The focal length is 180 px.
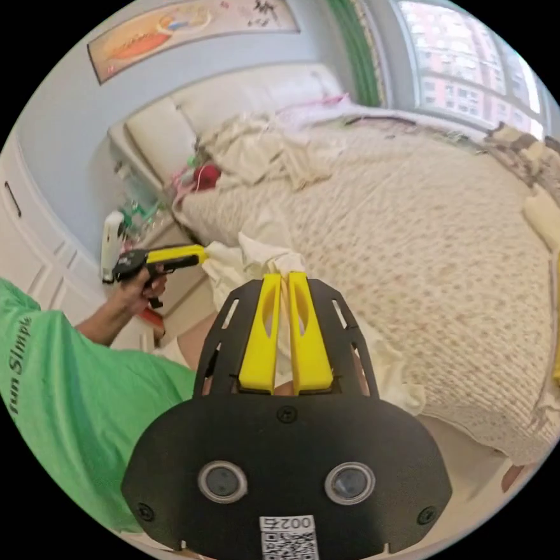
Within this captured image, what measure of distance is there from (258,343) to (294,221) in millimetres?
399

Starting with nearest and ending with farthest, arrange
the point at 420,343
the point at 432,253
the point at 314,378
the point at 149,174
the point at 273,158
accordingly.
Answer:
1. the point at 314,378
2. the point at 420,343
3. the point at 432,253
4. the point at 273,158
5. the point at 149,174

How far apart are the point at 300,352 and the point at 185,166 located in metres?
1.281

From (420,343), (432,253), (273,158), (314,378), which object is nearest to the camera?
(314,378)

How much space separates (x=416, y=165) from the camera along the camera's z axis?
0.434 metres

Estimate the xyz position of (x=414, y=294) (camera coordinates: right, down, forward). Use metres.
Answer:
(0.212, 0.024, 0.233)

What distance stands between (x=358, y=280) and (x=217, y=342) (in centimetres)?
27.5

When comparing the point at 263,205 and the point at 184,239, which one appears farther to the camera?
the point at 184,239

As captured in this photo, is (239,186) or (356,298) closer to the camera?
(356,298)

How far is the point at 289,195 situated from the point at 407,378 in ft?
1.789

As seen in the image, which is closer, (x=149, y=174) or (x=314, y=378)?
(x=314, y=378)

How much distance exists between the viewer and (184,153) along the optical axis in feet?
2.970

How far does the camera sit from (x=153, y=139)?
77.0 centimetres

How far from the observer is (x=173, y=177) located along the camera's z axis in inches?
35.88

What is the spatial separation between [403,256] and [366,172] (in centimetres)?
37.3

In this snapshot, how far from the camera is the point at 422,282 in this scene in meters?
0.233

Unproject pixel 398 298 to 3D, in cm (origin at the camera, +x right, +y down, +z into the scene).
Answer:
(18.9, 3.0, 24.6)

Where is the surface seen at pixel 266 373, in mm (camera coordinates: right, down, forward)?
(-5, 35, 62)

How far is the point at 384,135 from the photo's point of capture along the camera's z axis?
672mm

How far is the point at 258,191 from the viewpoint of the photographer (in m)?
0.560

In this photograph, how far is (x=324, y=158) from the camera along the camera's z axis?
22.20 inches

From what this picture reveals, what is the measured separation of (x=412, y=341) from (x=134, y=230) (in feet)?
4.630

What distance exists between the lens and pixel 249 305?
0.091m
